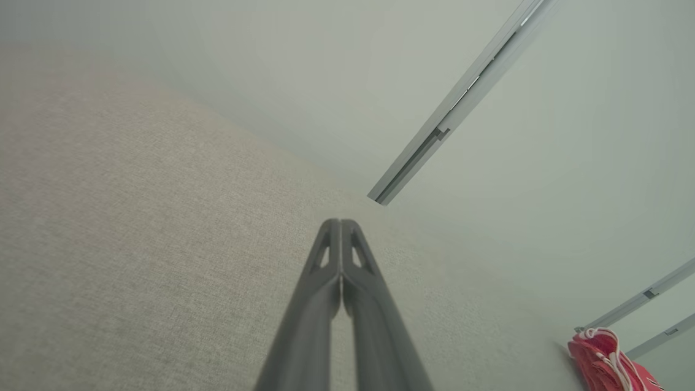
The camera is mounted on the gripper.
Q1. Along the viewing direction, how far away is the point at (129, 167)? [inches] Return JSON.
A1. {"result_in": 9.9}

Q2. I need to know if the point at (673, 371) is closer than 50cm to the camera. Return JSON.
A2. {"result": false}

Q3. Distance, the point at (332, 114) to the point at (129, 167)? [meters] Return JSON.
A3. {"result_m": 0.519}

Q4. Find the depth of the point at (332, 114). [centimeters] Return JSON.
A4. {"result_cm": 71.8}

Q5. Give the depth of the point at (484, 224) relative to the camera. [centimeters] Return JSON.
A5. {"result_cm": 87.4}

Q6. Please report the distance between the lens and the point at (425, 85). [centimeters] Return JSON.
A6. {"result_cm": 69.3}

